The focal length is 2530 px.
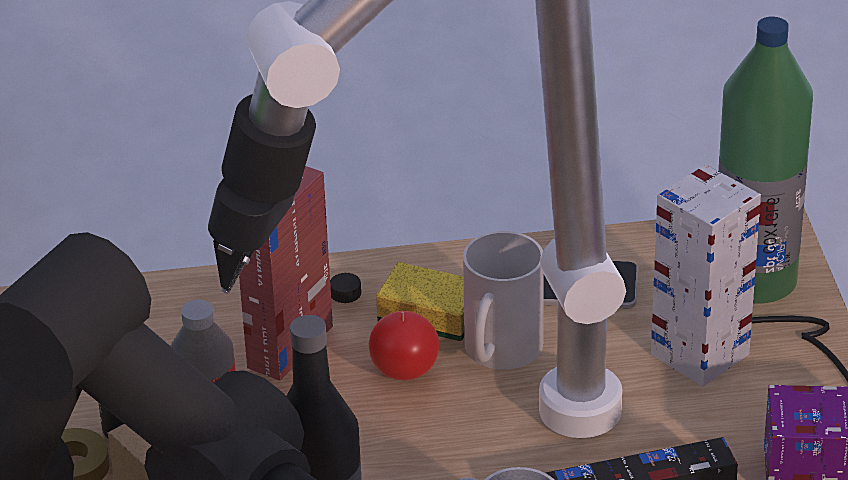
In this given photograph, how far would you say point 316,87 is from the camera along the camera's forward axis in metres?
2.05

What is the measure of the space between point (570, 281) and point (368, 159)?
60.80 inches

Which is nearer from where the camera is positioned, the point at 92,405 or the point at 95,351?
the point at 95,351

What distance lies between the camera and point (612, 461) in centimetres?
234.5

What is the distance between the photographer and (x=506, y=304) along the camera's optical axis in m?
2.47

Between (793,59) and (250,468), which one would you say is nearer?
(250,468)

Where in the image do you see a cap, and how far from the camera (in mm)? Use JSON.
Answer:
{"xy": [345, 287], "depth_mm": 2608}

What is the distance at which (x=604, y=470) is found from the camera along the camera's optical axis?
2336 mm

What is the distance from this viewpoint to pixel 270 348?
98.25 inches

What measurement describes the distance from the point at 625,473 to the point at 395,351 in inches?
10.89

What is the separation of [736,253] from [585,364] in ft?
0.60

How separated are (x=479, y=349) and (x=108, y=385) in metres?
0.57

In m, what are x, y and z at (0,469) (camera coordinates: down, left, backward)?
(0.188, 0.347, -2.070)

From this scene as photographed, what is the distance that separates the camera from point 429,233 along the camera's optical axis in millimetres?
3697

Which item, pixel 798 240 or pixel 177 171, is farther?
pixel 177 171

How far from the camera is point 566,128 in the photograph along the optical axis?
2.23m

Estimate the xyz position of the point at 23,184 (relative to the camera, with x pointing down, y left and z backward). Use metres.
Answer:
(-0.084, 0.604, -3.817)

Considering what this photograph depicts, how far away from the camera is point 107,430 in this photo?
8.002 ft
